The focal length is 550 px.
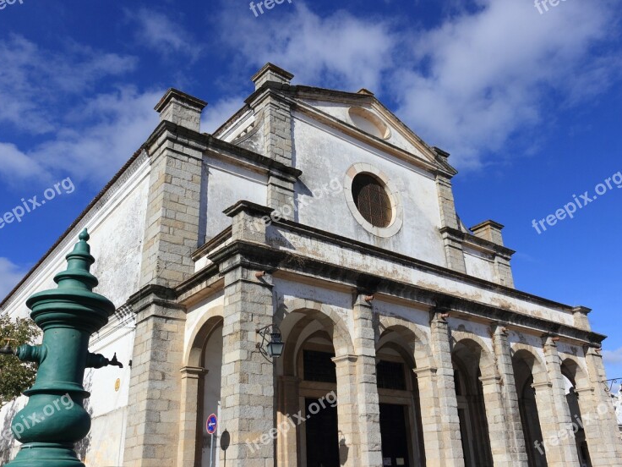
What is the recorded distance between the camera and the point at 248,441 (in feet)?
28.1

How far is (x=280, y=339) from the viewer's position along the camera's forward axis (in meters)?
9.03

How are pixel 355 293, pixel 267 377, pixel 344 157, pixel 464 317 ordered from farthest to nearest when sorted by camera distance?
pixel 344 157 > pixel 464 317 > pixel 355 293 > pixel 267 377

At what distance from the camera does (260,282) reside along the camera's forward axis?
961 cm

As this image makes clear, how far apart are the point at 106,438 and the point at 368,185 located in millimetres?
9550

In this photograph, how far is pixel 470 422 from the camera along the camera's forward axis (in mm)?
16114

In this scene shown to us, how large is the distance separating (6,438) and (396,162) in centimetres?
1622

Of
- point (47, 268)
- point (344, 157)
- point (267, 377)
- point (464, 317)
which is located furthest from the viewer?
point (47, 268)

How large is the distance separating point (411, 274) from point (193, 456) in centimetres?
594

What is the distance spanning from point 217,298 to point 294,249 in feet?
5.73

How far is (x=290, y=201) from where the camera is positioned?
1383 cm

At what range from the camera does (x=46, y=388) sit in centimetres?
351

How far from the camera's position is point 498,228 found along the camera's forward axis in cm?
2011

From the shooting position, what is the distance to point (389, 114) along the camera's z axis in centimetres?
1795

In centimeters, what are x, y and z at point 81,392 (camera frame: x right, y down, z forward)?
(-151, 104, 363)

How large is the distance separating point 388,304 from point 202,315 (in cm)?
388

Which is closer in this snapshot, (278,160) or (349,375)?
(349,375)

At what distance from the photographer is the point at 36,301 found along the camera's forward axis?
3.80 m

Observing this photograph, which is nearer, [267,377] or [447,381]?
[267,377]

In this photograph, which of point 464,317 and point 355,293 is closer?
point 355,293

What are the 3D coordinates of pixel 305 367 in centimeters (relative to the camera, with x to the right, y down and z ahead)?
(-13, 320, 1314)

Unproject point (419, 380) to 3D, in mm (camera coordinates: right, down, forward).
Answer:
(2349, 3170, 11877)

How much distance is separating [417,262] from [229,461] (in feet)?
20.2
